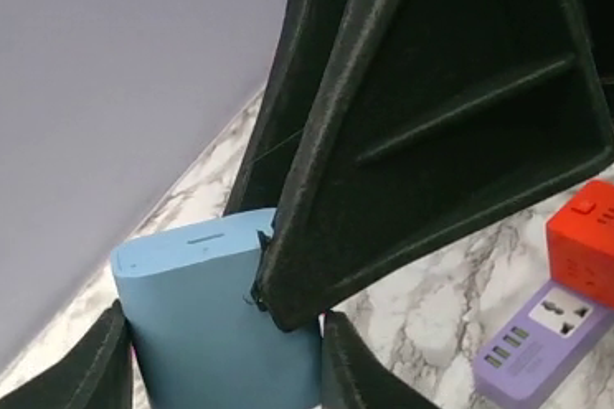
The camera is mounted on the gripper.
- To push the purple power strip aside, should the gripper travel along the right or left part of the frame?
= right
- Assuming grippers parked at each side edge of the image and the closer one picks things up, will the right gripper pick up the purple power strip?
= yes
